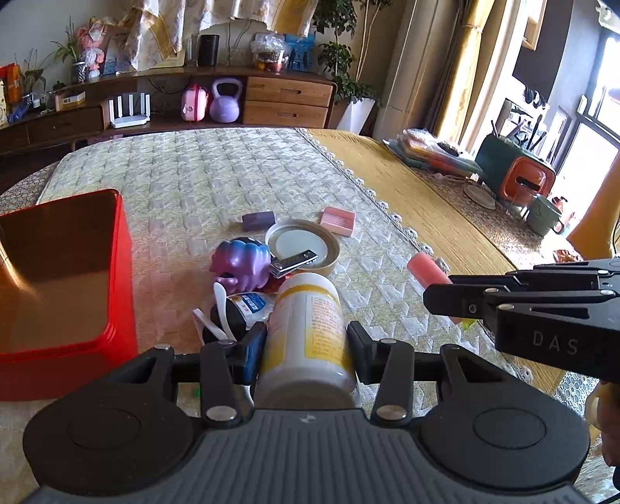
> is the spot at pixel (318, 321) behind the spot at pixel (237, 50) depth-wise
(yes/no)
no
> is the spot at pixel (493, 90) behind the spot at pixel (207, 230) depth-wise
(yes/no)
yes
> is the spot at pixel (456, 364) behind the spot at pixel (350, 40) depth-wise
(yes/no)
no
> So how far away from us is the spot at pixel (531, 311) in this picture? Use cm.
About 8.4cm from the camera.
